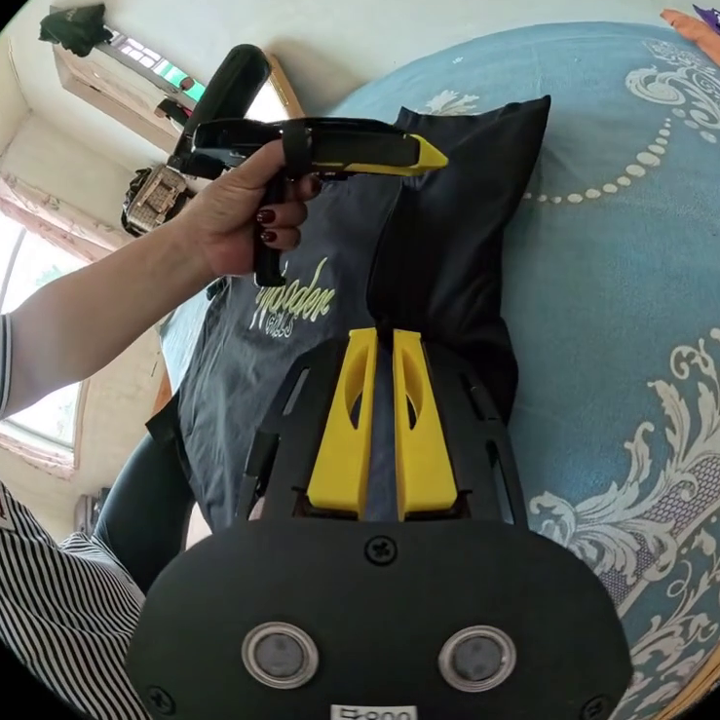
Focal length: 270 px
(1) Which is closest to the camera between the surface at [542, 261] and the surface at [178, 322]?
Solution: surface at [542, 261]
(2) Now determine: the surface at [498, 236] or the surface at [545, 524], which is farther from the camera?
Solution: surface at [498, 236]
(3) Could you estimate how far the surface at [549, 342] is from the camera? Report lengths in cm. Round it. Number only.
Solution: 14
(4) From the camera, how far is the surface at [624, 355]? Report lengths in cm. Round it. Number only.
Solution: 11
